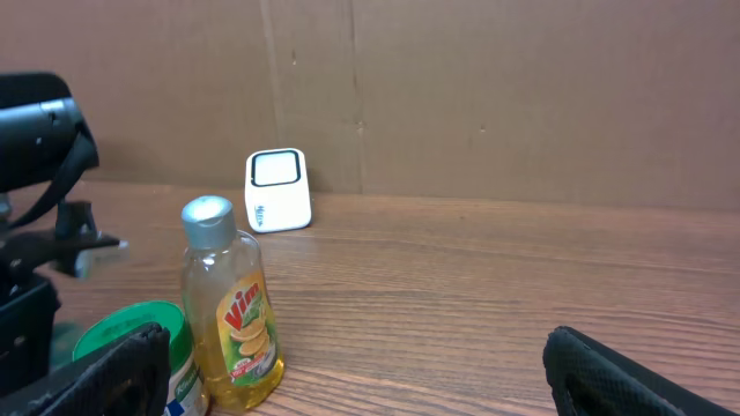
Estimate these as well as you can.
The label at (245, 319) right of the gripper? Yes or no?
No.
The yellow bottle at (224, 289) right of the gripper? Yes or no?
No.
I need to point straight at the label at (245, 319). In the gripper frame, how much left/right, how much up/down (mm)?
85 mm to the left; 108 mm down.
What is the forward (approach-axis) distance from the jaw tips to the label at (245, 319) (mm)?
About 131 mm.
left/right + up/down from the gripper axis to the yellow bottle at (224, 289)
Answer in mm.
94 mm to the left; 80 mm down.
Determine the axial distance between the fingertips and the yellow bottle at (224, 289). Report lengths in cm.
About 13 cm.
